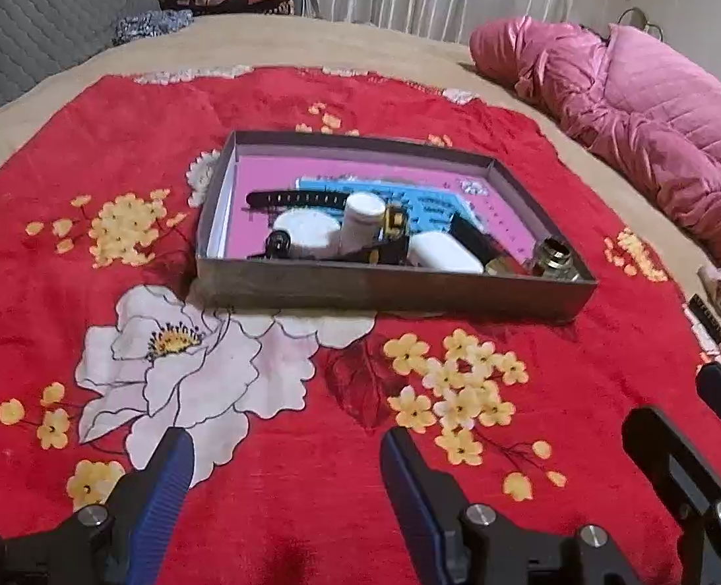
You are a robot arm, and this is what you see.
Estimate how far from the lens the surface at column 0, row 313 is.
=> Its depth is about 187 mm.
What depth would a depth sensor at the camera report for the red floral blanket seen at column 31, row 300?
=> 205 mm.
I'd like to know the distance between the surface at column 0, row 313 and the white case seen at column 446, row 255.
=> Looks like 315 mm.
How far does the camera sit from the surface at column 506, row 195?
=> Roughly 427 mm.
For the log: distance between the red floral blanket seen at column 31, row 300 and the grey tray seen at column 387, row 286?
=> Just about 241 mm.
I need to know which of the surface at column 533, row 322 and the surface at column 294, row 134 is farther from the camera.
=> The surface at column 294, row 134 is more distant.
Based on this photo, what's the distance between the surface at column 49, row 192 and the surface at column 294, row 134?
=> Around 257 mm.
